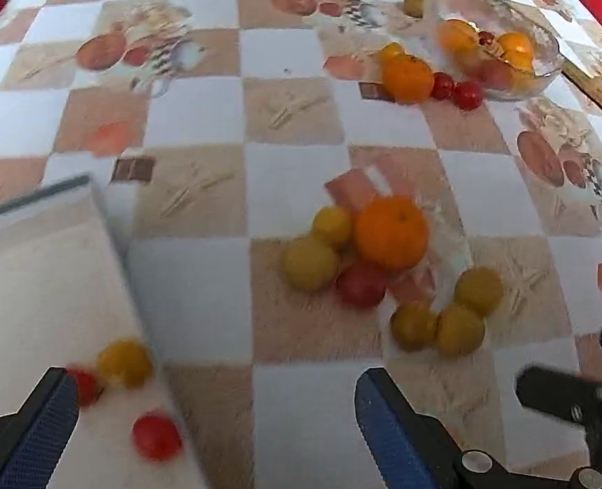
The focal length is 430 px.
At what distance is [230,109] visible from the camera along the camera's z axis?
268 millimetres

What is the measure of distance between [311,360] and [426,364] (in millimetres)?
58

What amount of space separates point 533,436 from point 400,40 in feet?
1.01

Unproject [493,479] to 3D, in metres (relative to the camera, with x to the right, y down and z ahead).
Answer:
(0.040, 0.044, 0.070)

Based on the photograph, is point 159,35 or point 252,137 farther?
point 159,35

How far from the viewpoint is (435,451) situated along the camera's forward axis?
78 millimetres

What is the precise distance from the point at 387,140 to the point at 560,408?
0.19 meters

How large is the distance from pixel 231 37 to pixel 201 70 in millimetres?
48

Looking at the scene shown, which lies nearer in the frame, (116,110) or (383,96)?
(116,110)

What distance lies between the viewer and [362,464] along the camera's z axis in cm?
17.5

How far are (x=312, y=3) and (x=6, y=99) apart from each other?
0.27 m

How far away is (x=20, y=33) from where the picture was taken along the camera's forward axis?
29.1cm

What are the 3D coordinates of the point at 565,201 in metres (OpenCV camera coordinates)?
(0.193, -0.031, 0.270)

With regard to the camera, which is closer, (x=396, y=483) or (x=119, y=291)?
(x=396, y=483)

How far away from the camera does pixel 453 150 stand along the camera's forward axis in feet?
0.91

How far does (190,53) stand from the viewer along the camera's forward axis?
0.30m

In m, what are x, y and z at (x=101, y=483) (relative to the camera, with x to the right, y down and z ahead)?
(-0.080, 0.102, 0.148)

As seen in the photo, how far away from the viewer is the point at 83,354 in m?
0.17

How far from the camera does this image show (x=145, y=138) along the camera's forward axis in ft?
0.82

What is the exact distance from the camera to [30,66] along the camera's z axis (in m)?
0.27

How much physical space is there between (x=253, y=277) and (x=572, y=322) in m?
0.19

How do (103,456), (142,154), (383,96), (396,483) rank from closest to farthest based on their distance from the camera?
(396,483)
(103,456)
(142,154)
(383,96)

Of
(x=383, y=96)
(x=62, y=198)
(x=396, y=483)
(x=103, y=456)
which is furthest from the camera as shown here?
(x=383, y=96)
